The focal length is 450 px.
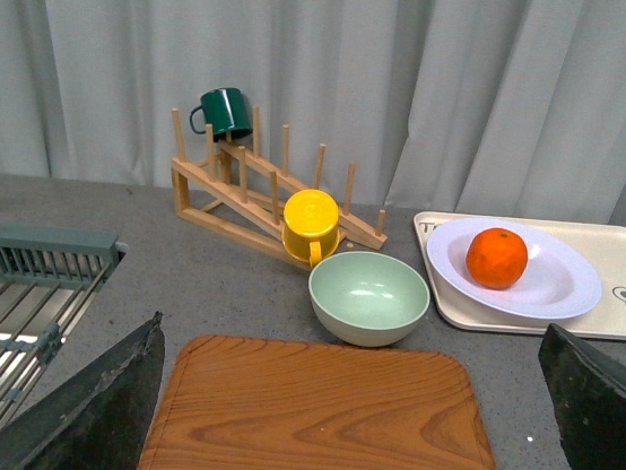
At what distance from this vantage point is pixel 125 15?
69.2 cm

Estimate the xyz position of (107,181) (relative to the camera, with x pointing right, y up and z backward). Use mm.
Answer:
(-375, 98, -820)

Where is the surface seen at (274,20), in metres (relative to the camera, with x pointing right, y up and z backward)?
(-0.058, 0.316, -0.676)

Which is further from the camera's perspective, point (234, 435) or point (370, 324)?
point (370, 324)

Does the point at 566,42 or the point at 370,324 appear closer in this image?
the point at 370,324

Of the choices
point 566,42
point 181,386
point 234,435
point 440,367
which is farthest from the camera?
point 566,42

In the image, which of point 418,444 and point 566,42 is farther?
point 566,42

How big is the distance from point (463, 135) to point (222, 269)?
1.469 feet

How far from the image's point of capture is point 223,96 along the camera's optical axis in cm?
70.3

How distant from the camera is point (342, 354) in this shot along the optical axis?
484 mm

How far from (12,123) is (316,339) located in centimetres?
66.5

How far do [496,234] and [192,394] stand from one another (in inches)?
16.48

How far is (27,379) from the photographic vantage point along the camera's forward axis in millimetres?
493

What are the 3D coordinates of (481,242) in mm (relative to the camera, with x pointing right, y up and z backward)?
(220, -10, -590)

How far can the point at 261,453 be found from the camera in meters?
0.379

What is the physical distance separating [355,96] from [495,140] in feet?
0.765

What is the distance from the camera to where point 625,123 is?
70.3cm

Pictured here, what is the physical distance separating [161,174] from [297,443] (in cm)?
57.5

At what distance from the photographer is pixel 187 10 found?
674mm

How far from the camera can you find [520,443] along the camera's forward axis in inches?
16.14

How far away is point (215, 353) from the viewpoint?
1.555ft

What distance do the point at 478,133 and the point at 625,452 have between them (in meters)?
0.737

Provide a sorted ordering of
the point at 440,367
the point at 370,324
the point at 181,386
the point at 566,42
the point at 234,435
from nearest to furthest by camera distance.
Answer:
the point at 234,435
the point at 181,386
the point at 440,367
the point at 370,324
the point at 566,42
